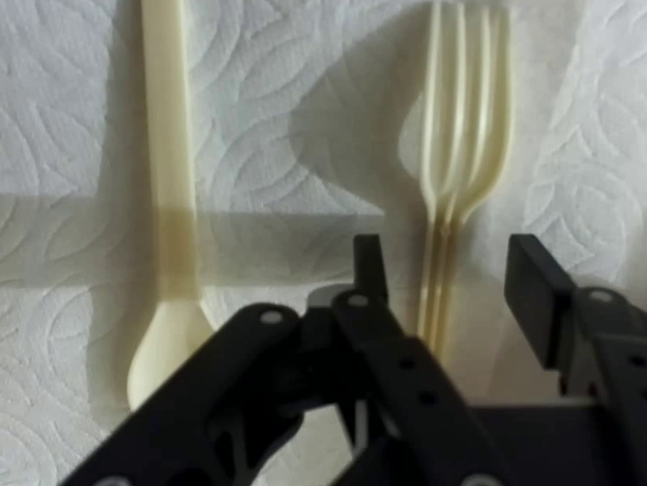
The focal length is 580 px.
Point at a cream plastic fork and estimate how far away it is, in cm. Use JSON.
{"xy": [467, 84], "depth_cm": 15.4}
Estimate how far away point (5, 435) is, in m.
0.194
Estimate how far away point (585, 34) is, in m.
0.158
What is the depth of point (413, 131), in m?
0.164
